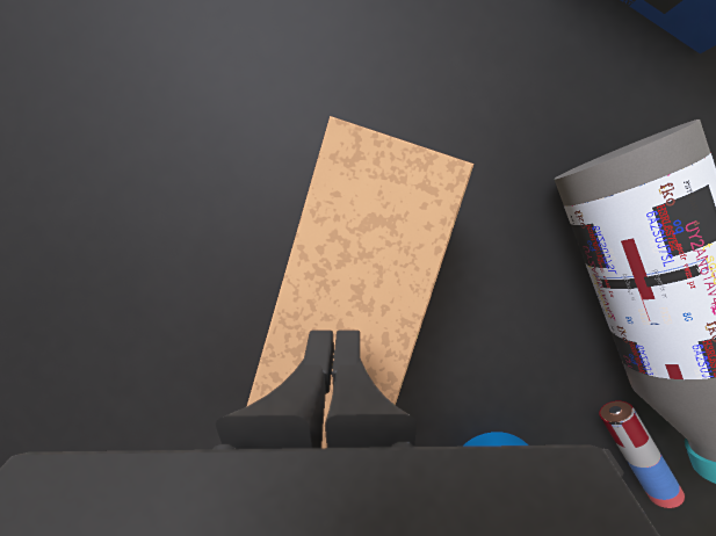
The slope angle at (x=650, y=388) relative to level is 80 degrees.
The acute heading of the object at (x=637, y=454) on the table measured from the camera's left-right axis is 57 degrees.
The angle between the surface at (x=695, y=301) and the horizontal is 23 degrees.
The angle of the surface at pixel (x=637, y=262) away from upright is 38 degrees.
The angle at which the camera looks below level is 86 degrees.
